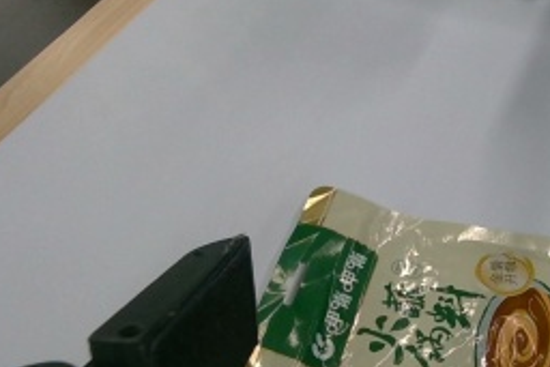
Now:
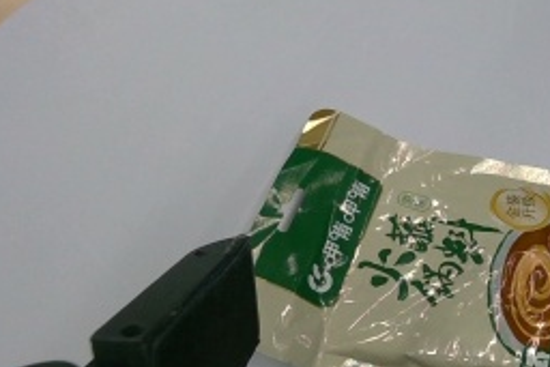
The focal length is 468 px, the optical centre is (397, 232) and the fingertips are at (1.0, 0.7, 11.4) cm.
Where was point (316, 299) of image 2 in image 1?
[320, 366]
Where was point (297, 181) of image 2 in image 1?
[299, 256]
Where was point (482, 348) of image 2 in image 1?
out of view
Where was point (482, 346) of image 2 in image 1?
out of view
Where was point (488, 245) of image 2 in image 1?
[474, 310]
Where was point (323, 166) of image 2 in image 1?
[323, 240]
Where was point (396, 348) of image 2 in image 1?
out of view
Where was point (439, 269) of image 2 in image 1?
[430, 334]
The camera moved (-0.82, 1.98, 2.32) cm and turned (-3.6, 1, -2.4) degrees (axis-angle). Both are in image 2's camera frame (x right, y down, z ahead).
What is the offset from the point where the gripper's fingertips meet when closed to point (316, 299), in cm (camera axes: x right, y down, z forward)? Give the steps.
Same point in image 1: (320, 366)
Lens distortion: small
With the camera's turn undone = (320, 366) rotated by (3.6, -1, 2.4) degrees = (308, 332)
Shift in y = 332 - 299 = 33 px
Pixels from centre = 332 - 232 = 100 px
Depth = (focal length * move down - pixels from centre * move ahead) / shift = (468 * 1.98 - 100 * 2.32) / 33 = (926.64 - 232) / 33 = 694.64 / 33 = 21.0 cm
Right of the camera = (x - centre x) * depth / focal length = (316 - 397) * 21.0 / 468 = -3.6 cm
Down from the camera = (y - centre y) * depth / focal length = (299 - 232) * 21.0 / 468 = 3.0 cm
Offset = (right, down, depth) - fingertips = (-3.6, 3.0, 21.0) - (1.0, 0.7, 11.4) = (-4.6, 2.3, 9.6) cm
Between the fingers? no
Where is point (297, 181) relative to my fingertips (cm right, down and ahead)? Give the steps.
Same point in image 1: (299, 256)
Lens distortion: small
With the camera's turn undone = (299, 256) rotated by (3.6, -1, 2.4) degrees = (290, 222)
Shift in y = 222 - 181 = 41 px
Pixels from centre = 222 - 232 = -10 px
Depth = (focal length * move down - pixels from centre * move ahead) / shift = (468 * 1.98 - (-10) * 2.32) / 41 = (926.64 - (-23.2)) / 41 = 949.84 / 41 = 23.2 cm
Right of the camera = (x - centre x) * depth / focal length = (297 - 397) * 23.2 / 468 = -5.0 cm
Down from the camera = (y - centre y) * depth / focal length = (181 - 232) * 23.2 / 468 = -2.5 cm
Offset = (right, down, depth) - fingertips = (-5.0, -2.5, 23.2) - (1.0, 0.7, 11.4) = (-6.0, -3.2, 11.8) cm
Between the fingers? no
